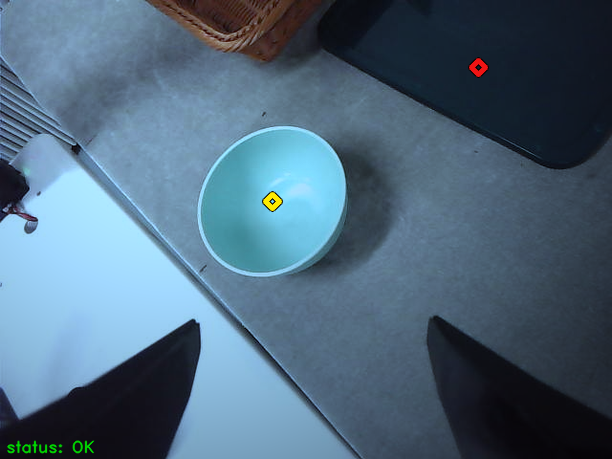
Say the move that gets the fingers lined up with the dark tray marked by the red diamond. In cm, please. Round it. 13 to the right; 7 up
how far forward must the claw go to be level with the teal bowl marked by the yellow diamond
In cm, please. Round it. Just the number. 26
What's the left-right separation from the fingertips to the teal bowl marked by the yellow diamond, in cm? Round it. 4 to the left
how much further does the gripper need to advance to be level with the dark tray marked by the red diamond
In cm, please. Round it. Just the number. 27
